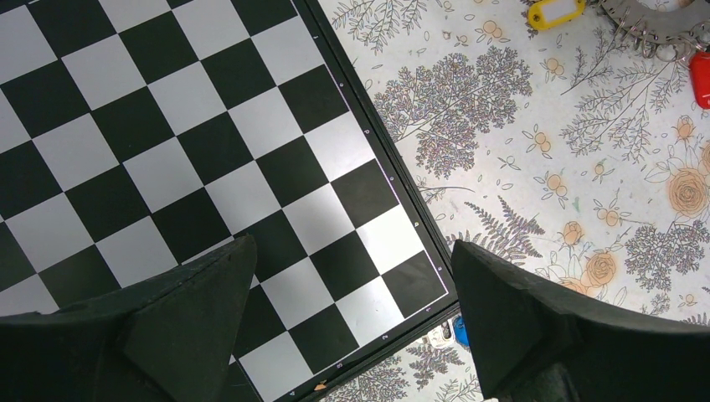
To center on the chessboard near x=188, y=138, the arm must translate left.
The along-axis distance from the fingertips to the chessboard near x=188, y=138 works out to 94 millimeters.
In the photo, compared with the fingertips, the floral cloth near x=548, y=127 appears higher.
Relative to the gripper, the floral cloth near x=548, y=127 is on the right.
